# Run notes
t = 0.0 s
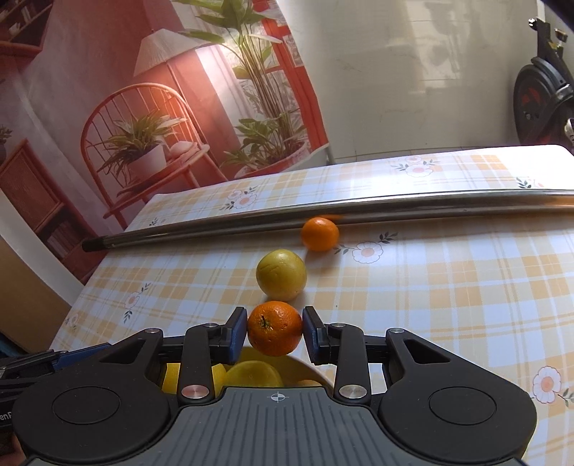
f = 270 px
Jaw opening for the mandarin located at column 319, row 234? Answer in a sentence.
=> The physical width of the mandarin located at column 319, row 234 comes out to 0.040 m.
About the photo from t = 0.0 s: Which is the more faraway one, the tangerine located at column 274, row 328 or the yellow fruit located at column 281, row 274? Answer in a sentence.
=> In terms of distance to the camera, between the tangerine located at column 274, row 328 and the yellow fruit located at column 281, row 274 the larger belongs to the yellow fruit.
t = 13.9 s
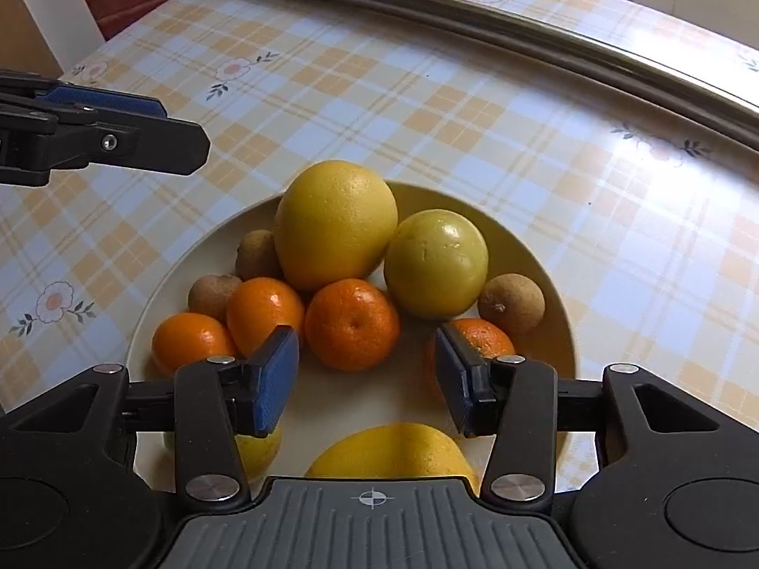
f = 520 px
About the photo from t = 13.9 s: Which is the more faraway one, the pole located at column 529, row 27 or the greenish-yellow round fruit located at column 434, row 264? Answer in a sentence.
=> Between the greenish-yellow round fruit located at column 434, row 264 and the pole located at column 529, row 27, the one that lies farther from the camera is the pole.
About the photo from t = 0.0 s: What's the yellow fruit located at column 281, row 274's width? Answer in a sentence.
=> The estimated width of the yellow fruit located at column 281, row 274 is 0.045 m.
